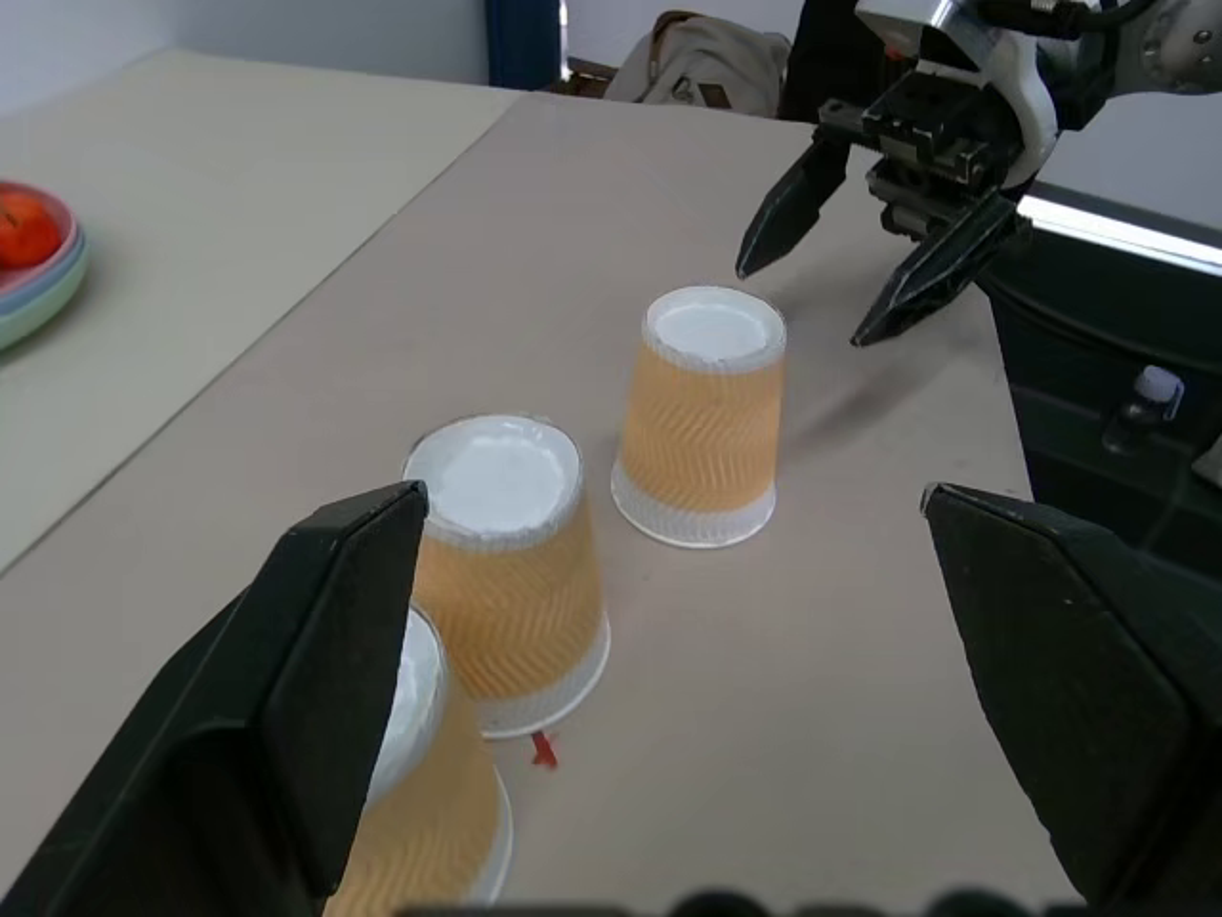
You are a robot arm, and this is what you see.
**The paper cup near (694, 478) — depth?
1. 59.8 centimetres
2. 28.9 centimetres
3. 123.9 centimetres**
2

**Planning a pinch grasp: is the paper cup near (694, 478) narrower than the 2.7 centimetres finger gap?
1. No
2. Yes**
1

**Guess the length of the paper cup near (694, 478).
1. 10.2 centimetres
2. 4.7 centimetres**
1

